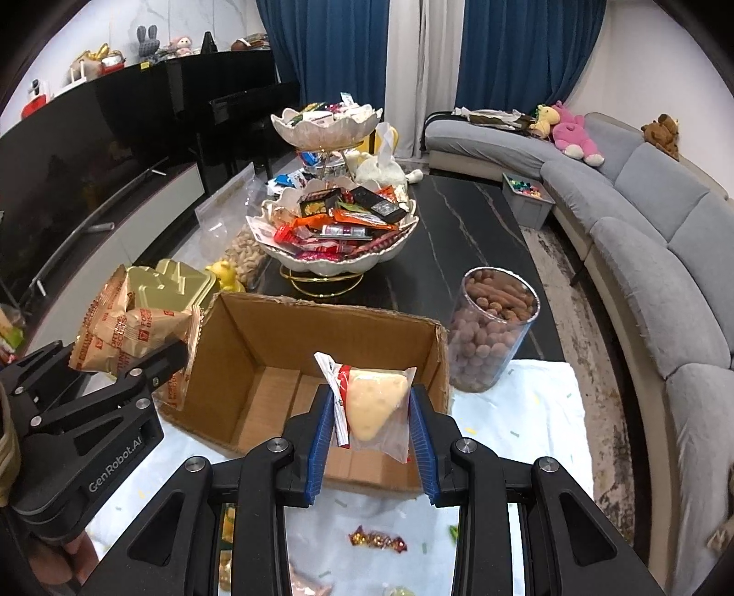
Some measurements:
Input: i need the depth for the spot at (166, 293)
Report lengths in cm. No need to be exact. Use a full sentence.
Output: Seen from the camera, the spot at (166, 293) lies at a depth of 29 centimeters.
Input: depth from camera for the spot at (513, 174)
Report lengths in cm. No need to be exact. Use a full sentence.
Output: The estimated depth of the spot at (513, 174) from the camera is 143 centimeters.
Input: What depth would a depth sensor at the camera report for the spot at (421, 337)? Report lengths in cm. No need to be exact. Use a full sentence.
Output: The estimated depth of the spot at (421, 337) from the camera is 26 centimeters.
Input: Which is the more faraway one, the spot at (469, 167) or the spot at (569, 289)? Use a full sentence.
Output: When the spot at (469, 167) and the spot at (569, 289) are compared by camera distance, the farther is the spot at (469, 167).
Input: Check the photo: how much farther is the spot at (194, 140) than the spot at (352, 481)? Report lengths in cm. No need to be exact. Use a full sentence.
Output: How much farther the spot at (194, 140) is than the spot at (352, 481) from the camera: 98 centimeters.
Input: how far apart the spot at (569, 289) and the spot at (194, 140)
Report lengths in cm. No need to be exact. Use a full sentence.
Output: The estimated distance from the spot at (194, 140) to the spot at (569, 289) is 211 centimeters.
